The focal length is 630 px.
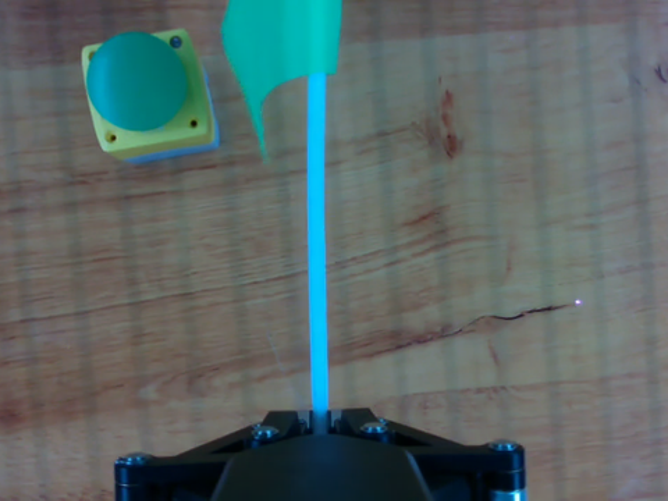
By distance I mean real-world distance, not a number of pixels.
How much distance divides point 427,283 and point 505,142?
0.407 feet

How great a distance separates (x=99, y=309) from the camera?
0.476 metres

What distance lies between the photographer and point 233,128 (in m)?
0.480

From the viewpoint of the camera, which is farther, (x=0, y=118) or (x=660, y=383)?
(x=660, y=383)

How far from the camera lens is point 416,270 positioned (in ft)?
1.609

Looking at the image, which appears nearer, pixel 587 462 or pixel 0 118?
pixel 0 118

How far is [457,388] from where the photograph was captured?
0.494 meters

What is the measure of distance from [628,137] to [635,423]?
0.226m

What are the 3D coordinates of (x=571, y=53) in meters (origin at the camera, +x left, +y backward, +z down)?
(-0.183, -0.491, -0.151)

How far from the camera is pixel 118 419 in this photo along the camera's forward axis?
1.569 ft

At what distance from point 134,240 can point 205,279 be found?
6.1cm

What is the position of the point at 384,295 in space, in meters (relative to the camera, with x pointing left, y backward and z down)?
(-0.040, -0.490, 0.035)

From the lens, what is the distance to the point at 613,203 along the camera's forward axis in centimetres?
49.6

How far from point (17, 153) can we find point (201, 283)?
0.548 ft

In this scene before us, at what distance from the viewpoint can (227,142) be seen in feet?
1.575

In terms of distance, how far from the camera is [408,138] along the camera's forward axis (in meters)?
0.487

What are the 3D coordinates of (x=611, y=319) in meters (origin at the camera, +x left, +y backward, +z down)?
(-0.218, -0.499, 0.054)

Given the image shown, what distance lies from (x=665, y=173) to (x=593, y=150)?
0.060 m

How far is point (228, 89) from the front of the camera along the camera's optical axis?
478 millimetres
